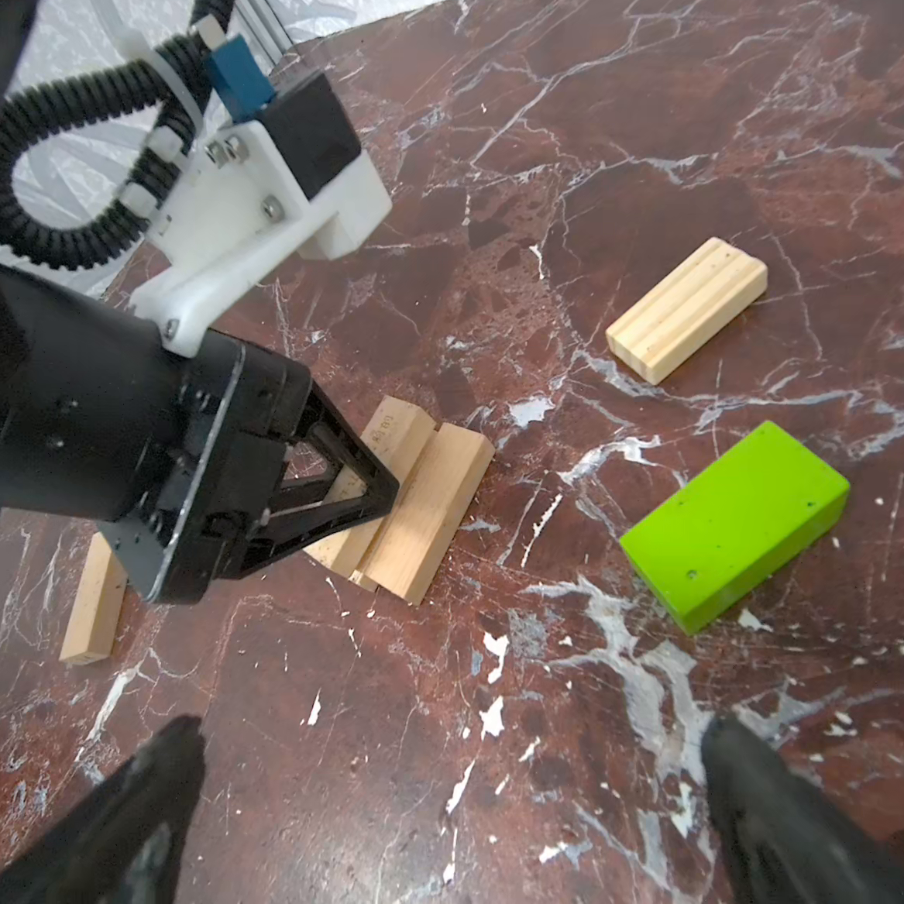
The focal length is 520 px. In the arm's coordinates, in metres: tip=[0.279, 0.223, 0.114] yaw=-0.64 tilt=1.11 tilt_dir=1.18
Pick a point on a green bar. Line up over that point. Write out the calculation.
Green bar: pixel (768, 499)
Going straight down, the gripper lands at: (587, 773)
Gap right in the picture ~ 0.074 m
Gap up in the picture ~ 0.064 m
Picture right, in the arm's axes = (cos(yaw), sin(yaw)) = (cos(-0.64), sin(-0.64)) = (0.802, -0.597)
Picture up, in the arm's axes = (-sin(yaw), cos(yaw)) = (0.597, 0.802)
Move = gap right * picture right + gap up * picture up = 0.074 * (0.802, -0.597) + 0.064 * (0.597, 0.802) = (0.098, 0.007) m
New position = tip + move = (0.279, 0.223) + (0.098, 0.007) = (0.377, 0.230) m
Distance to move = sqrt(0.098**2 + 0.007**2) = 0.098 m
Already lined up (within 0.02 m)? 0.098 >= 0.02, so no
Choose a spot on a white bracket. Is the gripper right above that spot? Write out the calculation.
White bracket: pixel (236, 218)
Going straight down, the gripper lands at: (587, 773)
Gap right in the picture ~ -0.053 m
Gap up in the picture ~ 0.134 m
Picture right, in the arm's axes = (cos(yaw), sin(yaw)) = (cos(-0.64), sin(-0.64)) = (0.802, -0.597)
Picture up, in the arm's axes = (-sin(yaw), cos(yaw)) = (0.597, 0.802)
Move = gap right * picture right + gap up * picture up = -0.053 * (0.802, -0.597) + 0.134 * (0.597, 0.802) = (0.037, 0.139) m
New position = tip + move = (0.279, 0.223) + (0.037, 0.139) = (0.316, 0.362) m
Distance to move = sqrt(0.037**2 + 0.139**2) = 0.144 m
Lined up (within 0.02 m)? 0.144 >= 0.02, so no
